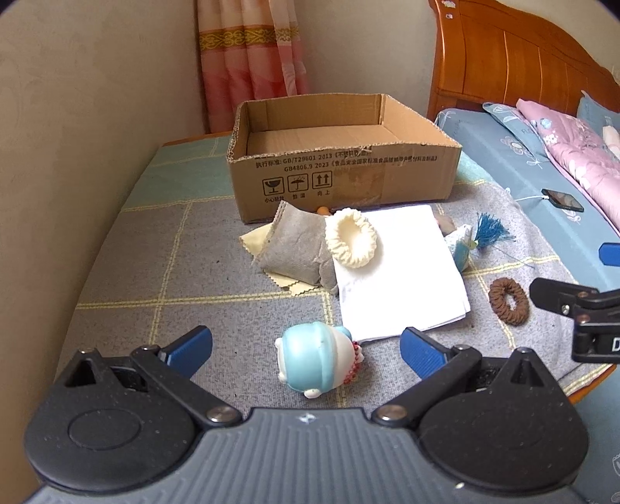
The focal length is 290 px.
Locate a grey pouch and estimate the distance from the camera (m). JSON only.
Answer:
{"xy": [295, 248], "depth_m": 0.238}

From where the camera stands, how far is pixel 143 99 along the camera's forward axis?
39.7 centimetres

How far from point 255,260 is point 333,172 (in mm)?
112

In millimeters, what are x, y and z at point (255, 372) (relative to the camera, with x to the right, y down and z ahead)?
(-36, 79, 190)

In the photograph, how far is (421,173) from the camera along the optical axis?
285mm

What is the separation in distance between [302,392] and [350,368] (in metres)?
0.03

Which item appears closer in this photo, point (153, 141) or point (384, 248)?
point (384, 248)

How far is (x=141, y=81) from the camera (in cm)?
37.7

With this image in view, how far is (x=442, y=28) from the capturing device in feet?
2.59

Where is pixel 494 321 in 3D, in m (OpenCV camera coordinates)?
(0.162, 0.053, 0.208)

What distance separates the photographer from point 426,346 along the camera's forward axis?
0.350ft

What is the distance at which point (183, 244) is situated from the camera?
0.927ft

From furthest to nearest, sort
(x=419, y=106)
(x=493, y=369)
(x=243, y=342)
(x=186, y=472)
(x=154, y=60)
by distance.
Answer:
(x=419, y=106) > (x=154, y=60) > (x=243, y=342) > (x=493, y=369) > (x=186, y=472)

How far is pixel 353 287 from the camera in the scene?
22.2 cm

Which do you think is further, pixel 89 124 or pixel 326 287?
pixel 89 124

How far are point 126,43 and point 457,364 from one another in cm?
55.5

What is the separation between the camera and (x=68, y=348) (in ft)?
0.64

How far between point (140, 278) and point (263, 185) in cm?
15.3
